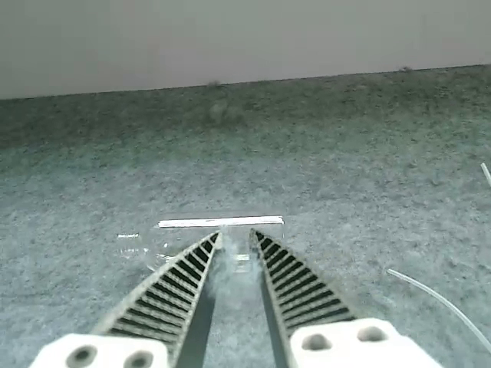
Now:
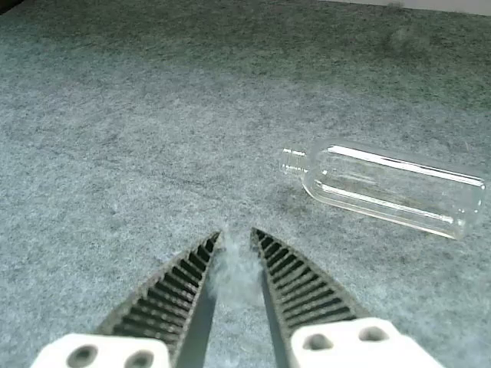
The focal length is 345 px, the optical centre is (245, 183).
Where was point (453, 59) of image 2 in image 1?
[264, 118]
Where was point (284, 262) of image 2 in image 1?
on the gripper
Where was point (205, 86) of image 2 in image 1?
[45, 191]
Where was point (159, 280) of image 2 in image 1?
on the gripper
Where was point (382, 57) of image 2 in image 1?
[209, 128]
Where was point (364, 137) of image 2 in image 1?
[201, 202]
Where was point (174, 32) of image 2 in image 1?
[7, 145]
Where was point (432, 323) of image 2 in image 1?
hidden
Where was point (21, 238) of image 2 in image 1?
out of view
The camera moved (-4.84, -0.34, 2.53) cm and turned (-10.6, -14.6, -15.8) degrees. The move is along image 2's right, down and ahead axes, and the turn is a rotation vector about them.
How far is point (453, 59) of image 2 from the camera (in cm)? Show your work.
In image 1: (264, 118)
Lens distortion: small
With the camera's turn undone = (264, 118) rotated by (10.6, 14.6, 15.8) degrees = (387, 65)
Disparity in x = 387 - 453 = -66 px
Pixels from centre = 387 - 245 = 142 px
Depth = (focal length × move right - pixels from centre × move ahead) / disparity = (345 × (-4.84) - 142 × 2.53) / (-66) = (-1669.8 - 359.26) / (-66) = -2029.06 / (-66) = 30.7 cm
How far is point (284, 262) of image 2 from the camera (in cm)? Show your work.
In image 1: it moves with the camera, so can't triangulate
Estimated depth ≈ 11.2 cm
